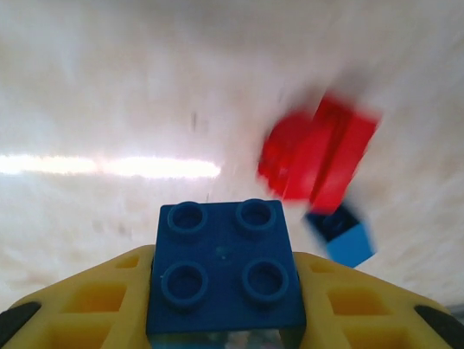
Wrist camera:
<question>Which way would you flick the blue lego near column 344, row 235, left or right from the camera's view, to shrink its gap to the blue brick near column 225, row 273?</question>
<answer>left</answer>
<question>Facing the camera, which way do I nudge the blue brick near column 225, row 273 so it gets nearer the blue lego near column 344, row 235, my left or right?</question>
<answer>left</answer>
